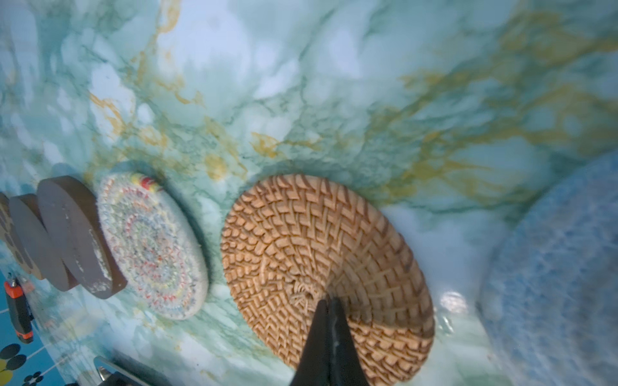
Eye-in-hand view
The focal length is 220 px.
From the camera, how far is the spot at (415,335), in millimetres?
82 millimetres

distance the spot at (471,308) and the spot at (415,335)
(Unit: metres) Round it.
0.02 metres

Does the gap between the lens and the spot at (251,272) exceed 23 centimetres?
no

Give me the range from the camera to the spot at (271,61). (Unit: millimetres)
83 millimetres

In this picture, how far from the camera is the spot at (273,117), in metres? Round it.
0.09 metres

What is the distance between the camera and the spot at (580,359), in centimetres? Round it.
6 centimetres

